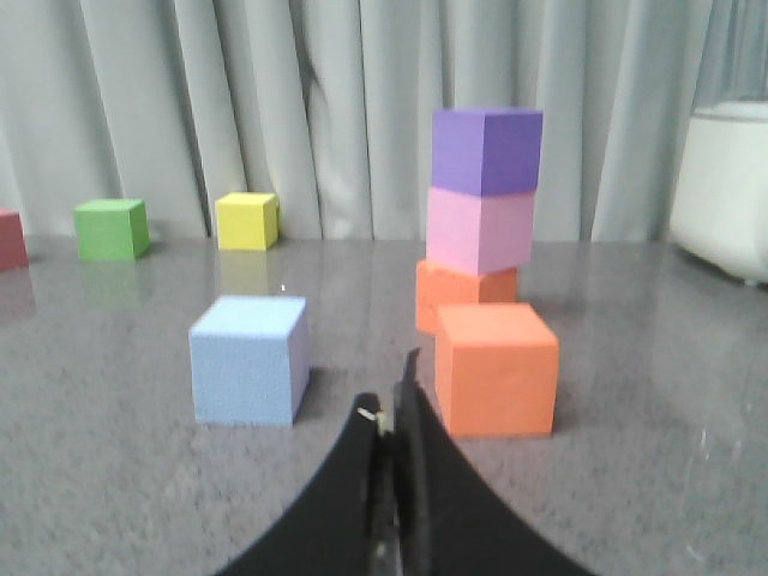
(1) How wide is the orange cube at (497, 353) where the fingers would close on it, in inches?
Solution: Approximately 3.0 inches
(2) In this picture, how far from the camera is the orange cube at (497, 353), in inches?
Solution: Approximately 13.3 inches
